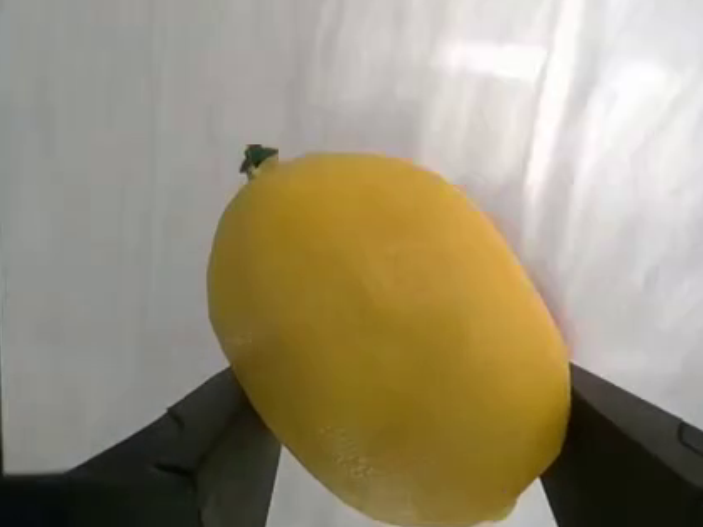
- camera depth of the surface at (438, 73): 18.9 centimetres
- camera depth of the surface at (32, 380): 22.1 centimetres
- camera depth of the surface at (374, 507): 8.0 centimetres
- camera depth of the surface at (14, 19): 19.2 centimetres
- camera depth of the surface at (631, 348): 20.6 centimetres
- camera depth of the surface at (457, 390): 7.2 centimetres
